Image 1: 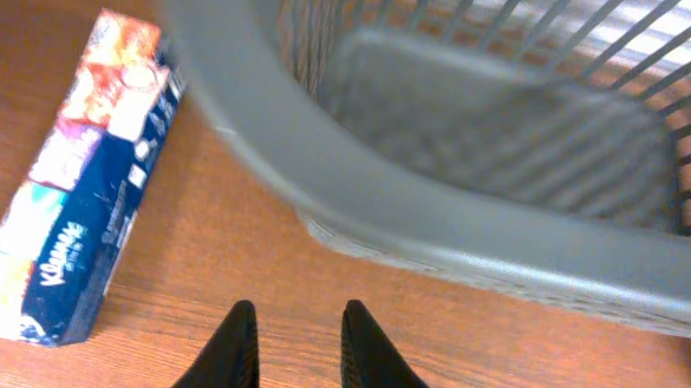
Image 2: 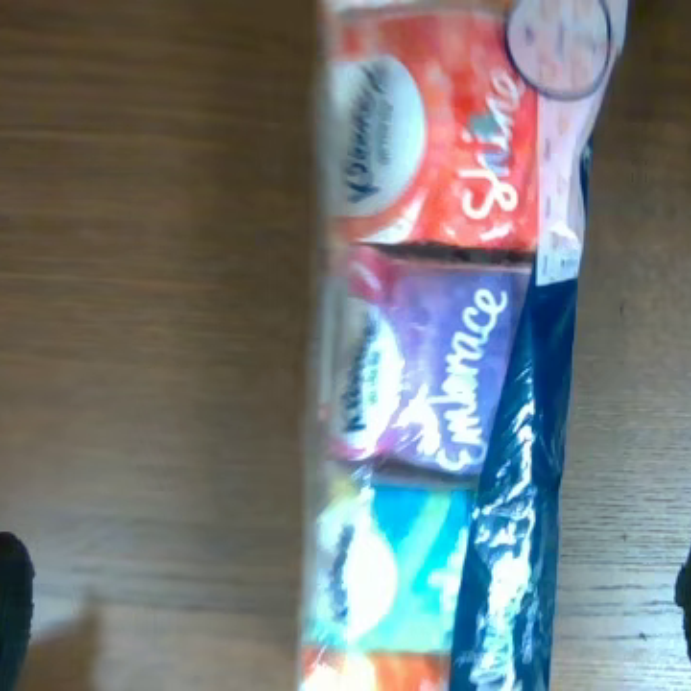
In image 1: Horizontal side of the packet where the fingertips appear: right
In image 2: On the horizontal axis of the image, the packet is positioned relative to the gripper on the right.
